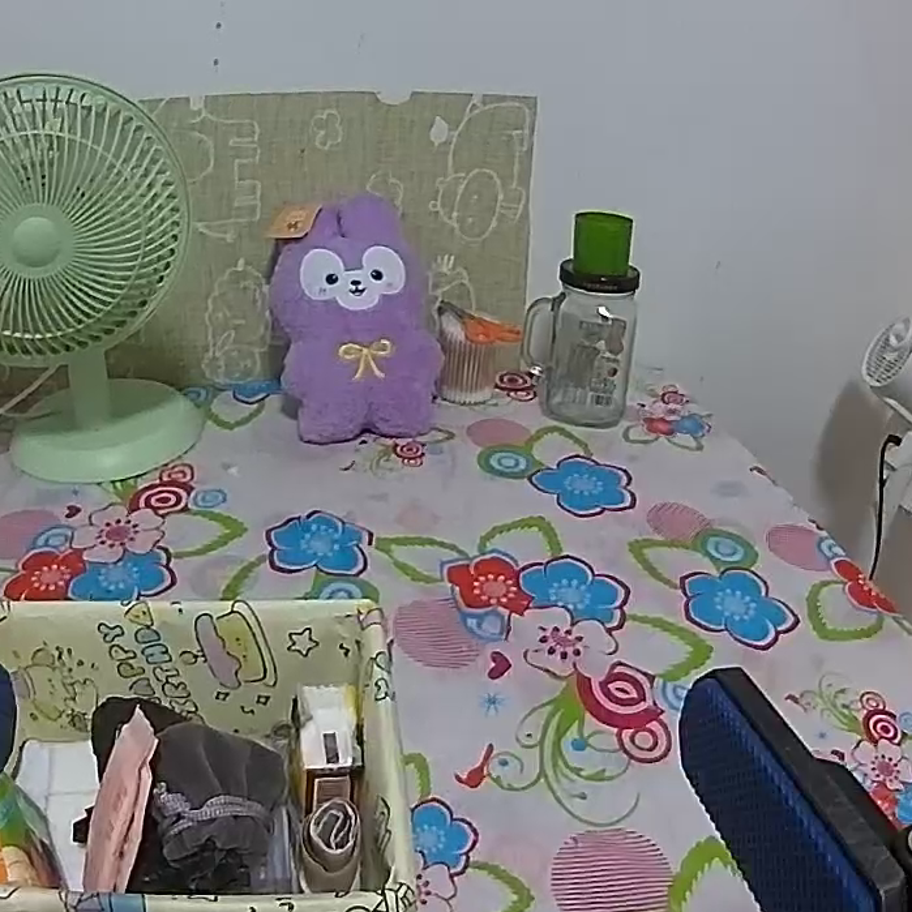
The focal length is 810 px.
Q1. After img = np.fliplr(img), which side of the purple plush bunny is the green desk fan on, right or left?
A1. right

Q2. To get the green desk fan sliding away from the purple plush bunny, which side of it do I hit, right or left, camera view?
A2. right

